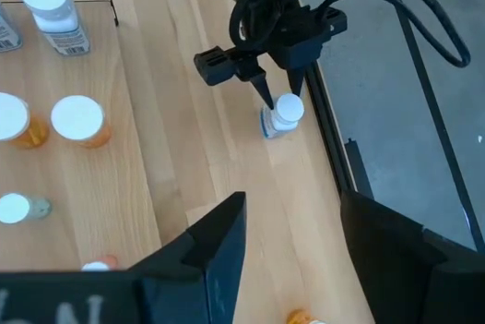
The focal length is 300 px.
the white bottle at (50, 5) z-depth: 28.1 cm
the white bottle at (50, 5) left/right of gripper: Left
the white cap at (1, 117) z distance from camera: 27.0 cm
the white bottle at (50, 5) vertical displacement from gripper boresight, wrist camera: Up 9.3 cm
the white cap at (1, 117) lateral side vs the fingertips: Left
